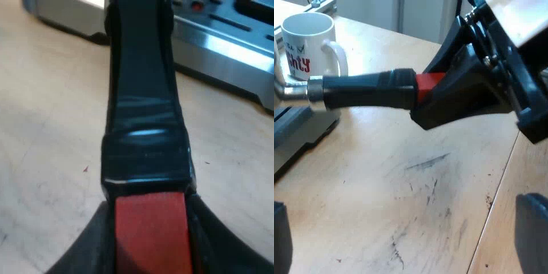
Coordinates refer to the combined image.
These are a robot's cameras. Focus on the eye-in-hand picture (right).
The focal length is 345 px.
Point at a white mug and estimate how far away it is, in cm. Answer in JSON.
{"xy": [310, 42], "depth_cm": 51.7}
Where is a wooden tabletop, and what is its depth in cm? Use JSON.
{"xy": [424, 188], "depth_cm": 43.6}
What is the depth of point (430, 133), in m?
0.51
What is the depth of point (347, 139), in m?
0.49
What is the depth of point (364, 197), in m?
0.42
